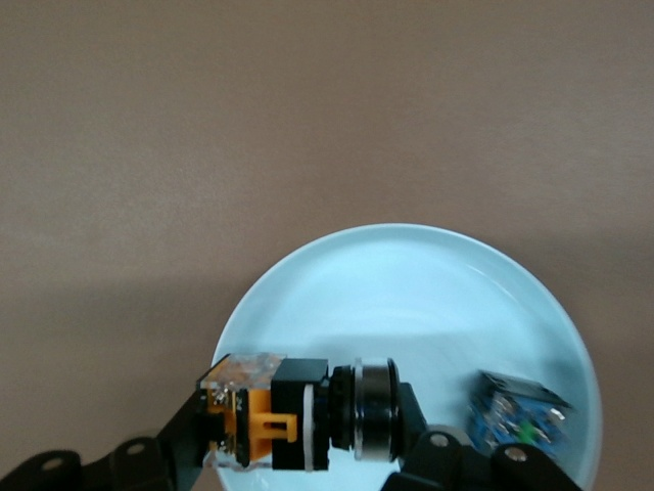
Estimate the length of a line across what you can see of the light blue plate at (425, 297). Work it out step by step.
Physical span ~ 16.4 cm
Edges: (265, 273), (597, 387)
Apparent span = sqrt((597 - 265)**2 + (387 - 273)**2) = 351 px
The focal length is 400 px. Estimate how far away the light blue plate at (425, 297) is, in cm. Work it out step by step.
Distance from the camera = focal length * physical span / apparent span = 400 * 16.4 / 351 = 18.7 cm
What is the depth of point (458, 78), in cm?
19.7
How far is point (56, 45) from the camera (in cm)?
21.6
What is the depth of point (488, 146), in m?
0.197
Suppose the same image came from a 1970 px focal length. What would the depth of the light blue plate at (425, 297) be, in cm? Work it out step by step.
Distance from the camera = focal length * physical span / apparent span = 1970 * 16.4 / 351 = 92.0 cm
